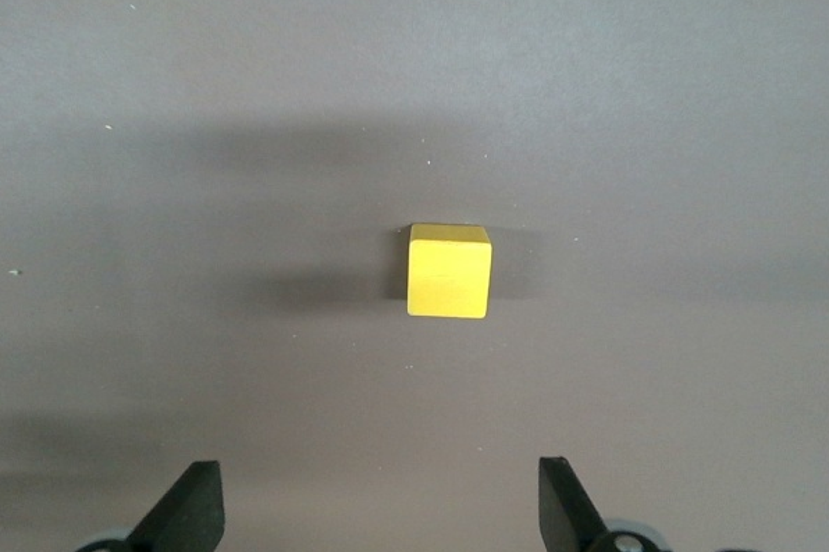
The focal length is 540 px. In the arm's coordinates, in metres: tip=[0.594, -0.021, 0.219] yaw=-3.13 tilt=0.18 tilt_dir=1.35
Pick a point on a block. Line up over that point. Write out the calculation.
Block: at (449, 271)
Where the gripper would land: (408, 285)
Gap right in the picture ≈ 0.026 m
Gap up in the picture ≈ 0.009 m
Picture right, in the arm's axes = (cos(yaw), sin(yaw)) = (cos(-3.13), sin(-3.13)) = (-1.000, -0.012)
Picture up, in the arm's axes = (-sin(yaw), cos(yaw)) = (0.012, -1.000)
Move = gap right × picture right + gap up × picture up = 0.026 × (-1.000, -0.012) + 0.009 × (0.012, -1.000) = (-0.026, -0.009) m
Goal = tip + move = (0.594, -0.021) + (-0.026, -0.009) = (0.568, -0.030) m
Distance to move = √((-0.026)² + (-0.009)²) = 0.028 m
Lined up before moving (within 0.02 m)? 0.028 ≥ 0.02, so no
